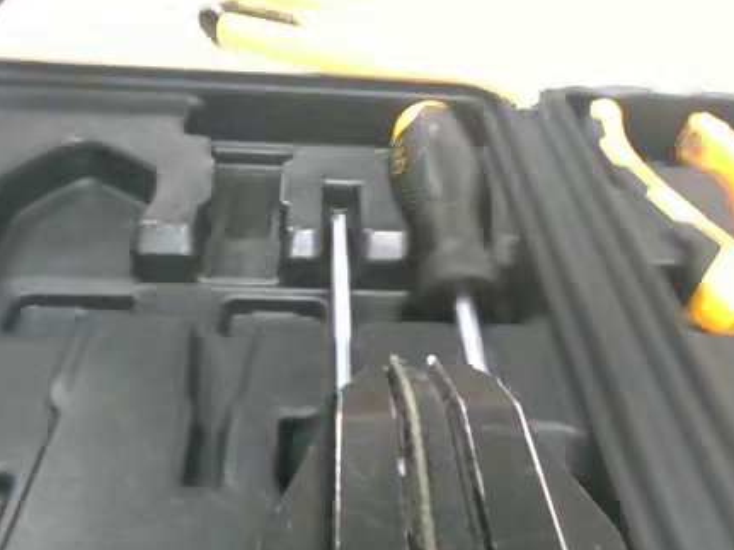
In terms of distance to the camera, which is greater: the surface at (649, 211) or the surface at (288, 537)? surface at (649, 211)
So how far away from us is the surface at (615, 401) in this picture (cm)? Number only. 12.3
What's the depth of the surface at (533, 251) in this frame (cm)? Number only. 15.6
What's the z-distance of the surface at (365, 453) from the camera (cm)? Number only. 7.1
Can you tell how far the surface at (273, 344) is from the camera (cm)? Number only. 13.6
